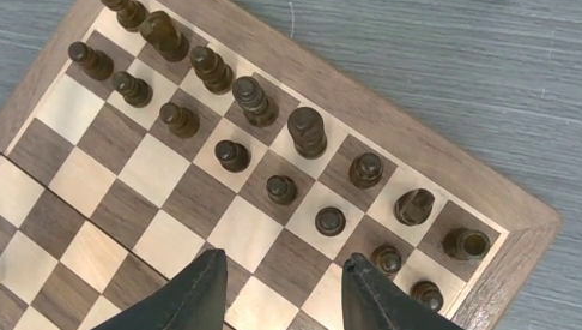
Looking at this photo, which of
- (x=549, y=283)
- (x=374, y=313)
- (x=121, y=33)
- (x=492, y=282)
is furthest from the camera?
(x=121, y=33)

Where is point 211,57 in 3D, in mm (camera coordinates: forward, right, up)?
(249, -38, 51)

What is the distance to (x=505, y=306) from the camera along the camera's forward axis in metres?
0.253

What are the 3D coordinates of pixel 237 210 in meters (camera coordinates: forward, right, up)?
(0.275, -0.028, -0.024)

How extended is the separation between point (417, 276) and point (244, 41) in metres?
0.155

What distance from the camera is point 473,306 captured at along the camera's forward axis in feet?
0.834

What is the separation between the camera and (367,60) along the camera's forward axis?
304 mm

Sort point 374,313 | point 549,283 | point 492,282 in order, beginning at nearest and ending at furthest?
point 374,313 < point 492,282 < point 549,283

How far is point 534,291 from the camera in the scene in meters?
0.275

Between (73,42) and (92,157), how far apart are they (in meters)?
0.062

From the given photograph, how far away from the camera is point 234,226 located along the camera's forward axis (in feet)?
0.899

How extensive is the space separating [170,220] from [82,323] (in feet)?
0.246

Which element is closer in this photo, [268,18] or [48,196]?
[48,196]

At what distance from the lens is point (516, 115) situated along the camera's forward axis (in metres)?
0.290

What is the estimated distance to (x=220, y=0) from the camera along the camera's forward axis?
294 mm

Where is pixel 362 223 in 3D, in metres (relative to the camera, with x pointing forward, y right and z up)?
(0.266, 0.037, -0.031)

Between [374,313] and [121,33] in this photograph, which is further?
[121,33]

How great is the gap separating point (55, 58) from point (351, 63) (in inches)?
6.68

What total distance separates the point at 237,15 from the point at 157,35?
2.03 inches

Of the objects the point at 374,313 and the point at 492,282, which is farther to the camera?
the point at 492,282

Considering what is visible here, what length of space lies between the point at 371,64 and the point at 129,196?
156 mm

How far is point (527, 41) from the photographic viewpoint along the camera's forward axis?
0.295 m

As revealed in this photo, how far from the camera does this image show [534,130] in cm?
28.8
